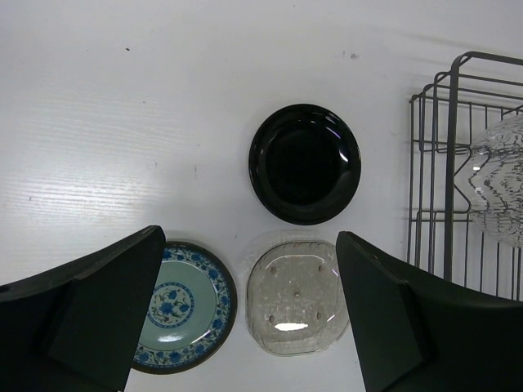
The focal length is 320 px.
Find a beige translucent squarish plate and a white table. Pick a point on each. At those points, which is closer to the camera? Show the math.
Beige translucent squarish plate: at (298, 298), depth ~ 41.4 cm
White table: at (98, 122), depth ~ 34.8 cm
Comparison: 34.8 < 41.4
Answer: white table
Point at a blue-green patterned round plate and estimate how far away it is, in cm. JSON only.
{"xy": [184, 306], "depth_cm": 37.4}
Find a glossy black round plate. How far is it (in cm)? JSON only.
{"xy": [305, 164], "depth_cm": 40.9}
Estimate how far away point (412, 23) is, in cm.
45.3
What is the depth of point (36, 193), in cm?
33.3
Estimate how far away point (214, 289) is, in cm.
38.1
